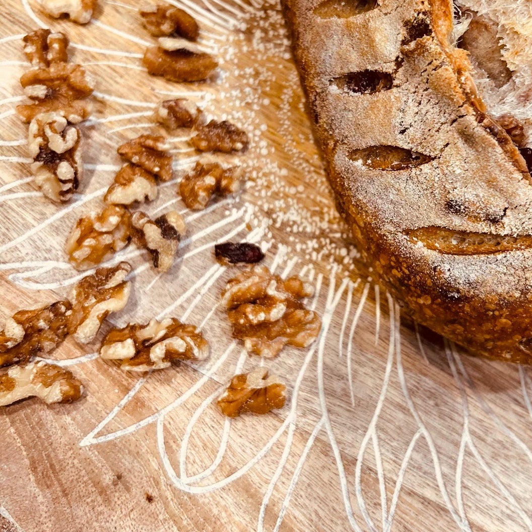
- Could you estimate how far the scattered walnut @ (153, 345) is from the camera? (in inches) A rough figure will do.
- 13 inches.
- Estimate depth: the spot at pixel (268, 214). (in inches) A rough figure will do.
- 14 inches.
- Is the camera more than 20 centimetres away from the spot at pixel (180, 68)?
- Yes.
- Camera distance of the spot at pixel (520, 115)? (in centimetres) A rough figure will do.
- 32 centimetres.
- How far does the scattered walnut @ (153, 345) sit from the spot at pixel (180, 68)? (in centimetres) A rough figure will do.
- 9 centimetres.
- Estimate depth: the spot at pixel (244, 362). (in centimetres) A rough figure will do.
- 33 centimetres.
